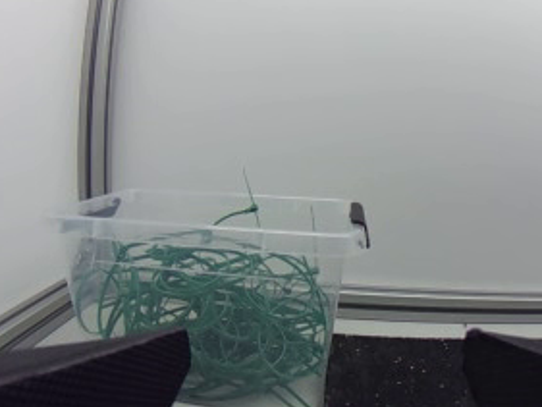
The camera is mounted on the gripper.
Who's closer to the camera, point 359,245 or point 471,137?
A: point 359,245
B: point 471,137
A
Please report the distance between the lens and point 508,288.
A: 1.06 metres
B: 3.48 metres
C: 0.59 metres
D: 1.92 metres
C
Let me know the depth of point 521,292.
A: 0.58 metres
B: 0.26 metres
A
